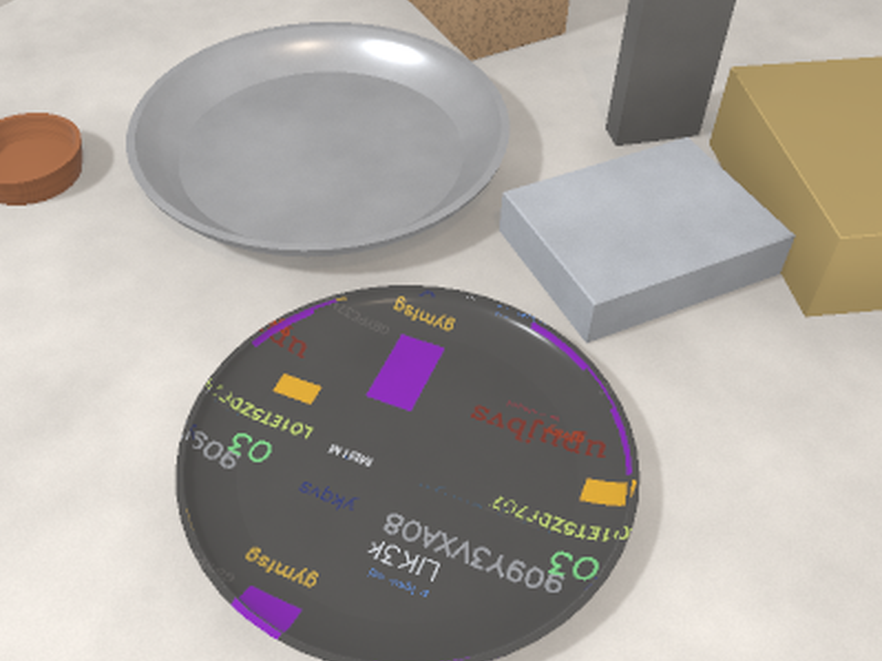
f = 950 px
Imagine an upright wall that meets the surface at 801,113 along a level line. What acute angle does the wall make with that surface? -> 90°
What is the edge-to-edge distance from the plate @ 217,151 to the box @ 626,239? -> 0.9 centimetres
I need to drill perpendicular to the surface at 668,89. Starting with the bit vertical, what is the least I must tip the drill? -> 90°
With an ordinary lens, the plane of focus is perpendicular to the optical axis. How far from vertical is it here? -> 48°
